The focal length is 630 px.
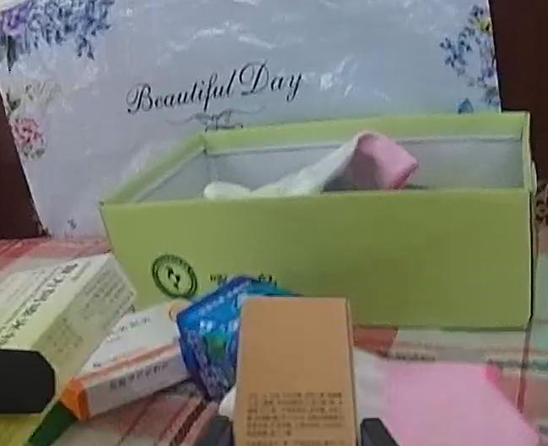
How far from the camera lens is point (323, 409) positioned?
132 mm

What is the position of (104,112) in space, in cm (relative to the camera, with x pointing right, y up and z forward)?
(-16.2, 10.8, 58.4)

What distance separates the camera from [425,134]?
471 millimetres

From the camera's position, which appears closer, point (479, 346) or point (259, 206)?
point (479, 346)

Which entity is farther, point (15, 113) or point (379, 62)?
point (15, 113)

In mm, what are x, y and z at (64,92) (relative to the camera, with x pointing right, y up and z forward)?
(-206, 131, 590)

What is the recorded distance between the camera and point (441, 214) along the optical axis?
13.04 inches

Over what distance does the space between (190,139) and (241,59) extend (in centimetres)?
8.0

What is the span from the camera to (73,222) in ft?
2.150

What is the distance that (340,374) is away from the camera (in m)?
0.140

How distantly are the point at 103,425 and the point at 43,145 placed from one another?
1.230 feet

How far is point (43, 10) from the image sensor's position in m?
0.567

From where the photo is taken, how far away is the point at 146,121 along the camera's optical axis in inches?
22.55

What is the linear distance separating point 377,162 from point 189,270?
149mm

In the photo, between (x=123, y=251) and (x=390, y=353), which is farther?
(x=123, y=251)

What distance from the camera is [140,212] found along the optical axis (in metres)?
0.406

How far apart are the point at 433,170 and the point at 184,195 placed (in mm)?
200
